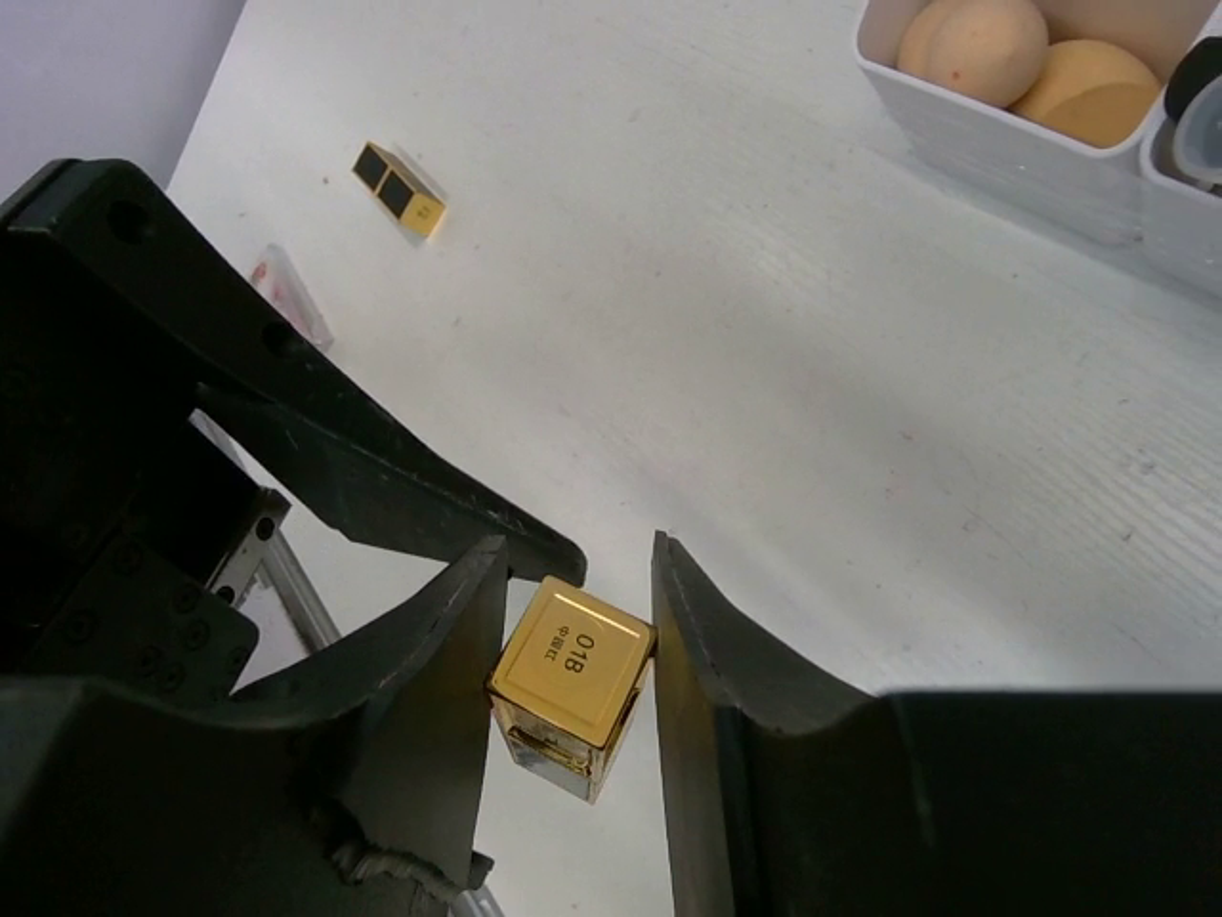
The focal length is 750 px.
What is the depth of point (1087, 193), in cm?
21.8
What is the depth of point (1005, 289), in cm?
26.8
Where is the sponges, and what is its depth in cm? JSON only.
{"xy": [978, 48], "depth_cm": 21.4}
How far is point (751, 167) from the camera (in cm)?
33.6
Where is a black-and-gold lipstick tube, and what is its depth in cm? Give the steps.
Location: (569, 692)
Edges: (503, 654), (629, 718)
Size in the image = √((629 − 503)² + (718 − 654)²) = 141 px
Real size ≈ 2.4 cm
Distance = focal length × real size / size in the image = 750 × 2.4 / 141 = 12.8 cm
